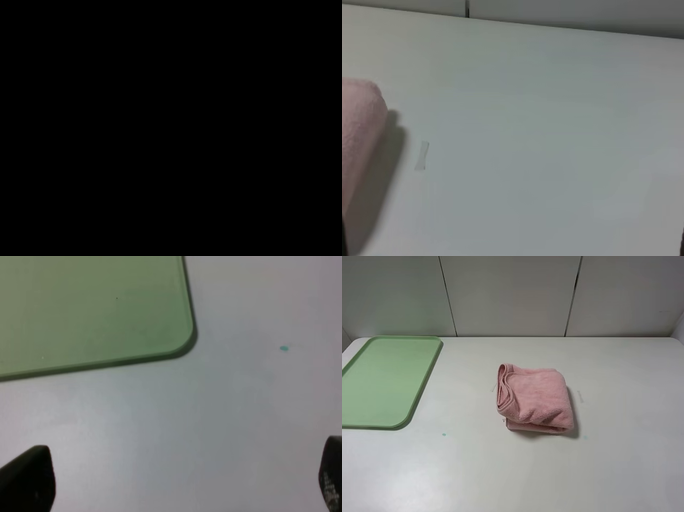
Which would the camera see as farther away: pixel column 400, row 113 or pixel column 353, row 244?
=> Pixel column 400, row 113
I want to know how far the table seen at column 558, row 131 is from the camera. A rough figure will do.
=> About 52 cm
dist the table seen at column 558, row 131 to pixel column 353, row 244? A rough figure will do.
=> About 25 cm
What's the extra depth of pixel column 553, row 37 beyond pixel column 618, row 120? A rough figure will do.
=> About 12 cm
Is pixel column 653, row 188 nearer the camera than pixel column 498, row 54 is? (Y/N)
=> Y
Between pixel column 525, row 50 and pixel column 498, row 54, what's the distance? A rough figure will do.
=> About 4 cm
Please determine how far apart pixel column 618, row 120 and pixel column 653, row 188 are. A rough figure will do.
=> About 10 cm
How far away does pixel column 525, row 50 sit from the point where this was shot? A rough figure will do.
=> About 63 cm
